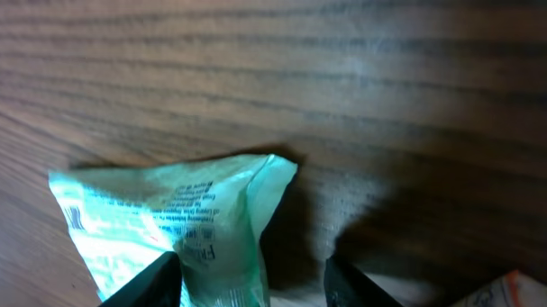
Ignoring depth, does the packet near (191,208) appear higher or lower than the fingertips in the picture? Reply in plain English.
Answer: The packet near (191,208) is higher in the picture.
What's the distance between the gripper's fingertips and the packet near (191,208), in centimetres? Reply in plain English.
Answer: Measured at the fingertips, my distance to the packet near (191,208) is 2.9 centimetres.
